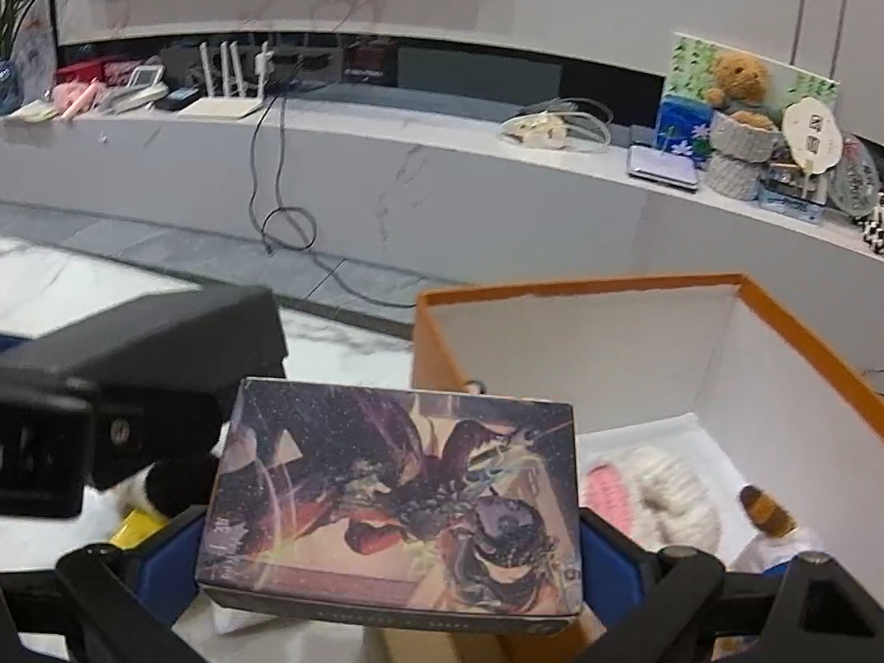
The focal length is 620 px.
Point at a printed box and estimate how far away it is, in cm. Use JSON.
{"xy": [403, 507], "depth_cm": 12.6}
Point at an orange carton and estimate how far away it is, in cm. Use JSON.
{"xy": [881, 419], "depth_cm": 23.8}
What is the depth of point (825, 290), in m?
1.027
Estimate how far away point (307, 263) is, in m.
1.401
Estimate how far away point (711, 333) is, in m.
0.356
